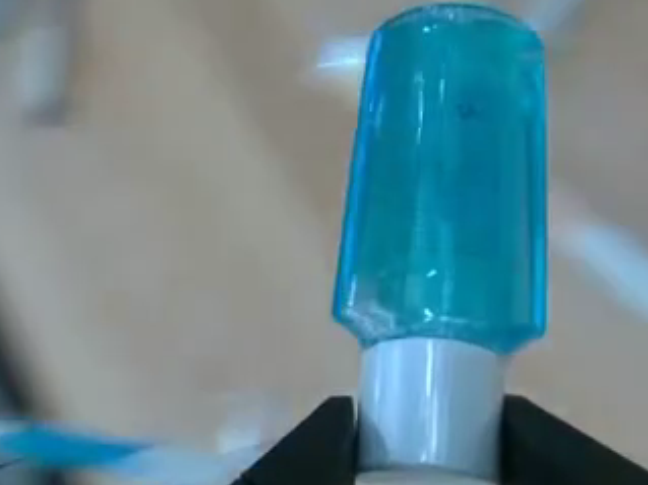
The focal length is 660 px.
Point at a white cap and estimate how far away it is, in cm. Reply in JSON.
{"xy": [431, 378], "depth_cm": 9.3}
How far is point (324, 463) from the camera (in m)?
0.08
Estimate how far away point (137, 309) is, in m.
0.39
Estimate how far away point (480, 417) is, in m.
0.09
